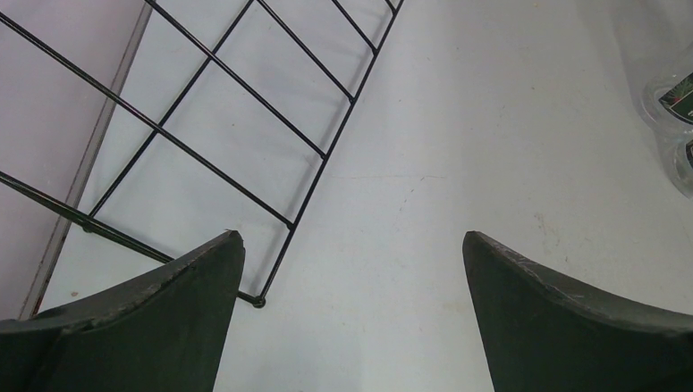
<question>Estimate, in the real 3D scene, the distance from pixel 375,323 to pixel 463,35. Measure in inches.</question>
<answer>16.2 inches.</answer>
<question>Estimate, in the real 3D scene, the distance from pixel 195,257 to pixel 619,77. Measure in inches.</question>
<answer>23.9 inches.</answer>
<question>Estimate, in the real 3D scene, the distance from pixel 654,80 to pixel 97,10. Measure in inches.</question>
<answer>28.4 inches.</answer>
